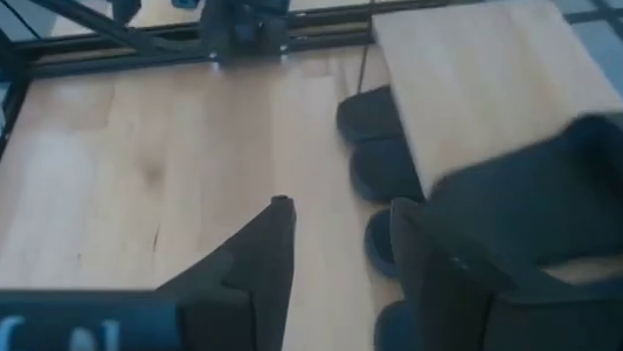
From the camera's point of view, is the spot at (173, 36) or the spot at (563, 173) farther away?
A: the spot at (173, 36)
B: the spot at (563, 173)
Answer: A
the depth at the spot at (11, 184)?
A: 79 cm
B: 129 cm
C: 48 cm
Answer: C
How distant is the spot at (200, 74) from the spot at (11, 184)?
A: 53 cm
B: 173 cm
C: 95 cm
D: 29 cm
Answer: D
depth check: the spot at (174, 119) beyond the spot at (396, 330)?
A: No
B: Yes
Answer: B
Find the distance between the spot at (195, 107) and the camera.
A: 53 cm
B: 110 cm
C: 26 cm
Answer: A
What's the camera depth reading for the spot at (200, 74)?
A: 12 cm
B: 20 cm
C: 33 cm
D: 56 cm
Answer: D
